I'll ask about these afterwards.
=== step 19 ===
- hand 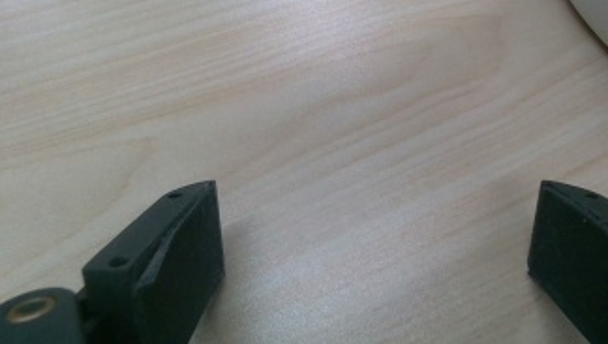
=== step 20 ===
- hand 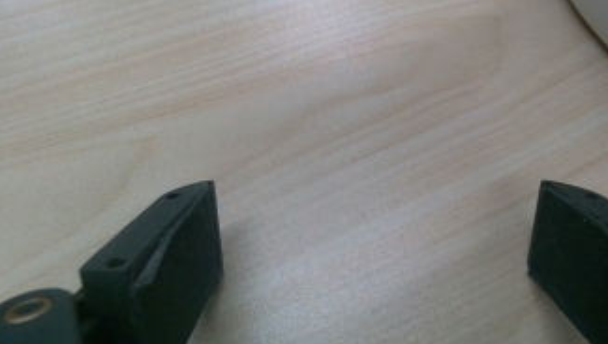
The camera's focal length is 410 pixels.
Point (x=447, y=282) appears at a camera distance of 4.6 inches.
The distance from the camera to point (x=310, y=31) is 6.6 inches.
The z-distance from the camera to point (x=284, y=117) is 5.8 inches.
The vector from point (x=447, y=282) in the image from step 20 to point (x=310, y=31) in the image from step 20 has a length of 4.4 inches.
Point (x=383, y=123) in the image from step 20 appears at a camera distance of 5.7 inches.
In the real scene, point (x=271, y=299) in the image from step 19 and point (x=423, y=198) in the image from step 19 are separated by 2.2 inches, point to point.
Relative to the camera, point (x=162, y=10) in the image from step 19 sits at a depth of 7.0 inches.
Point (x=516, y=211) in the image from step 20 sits 4.9 inches from the camera.
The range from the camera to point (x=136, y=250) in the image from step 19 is 2.7 inches.
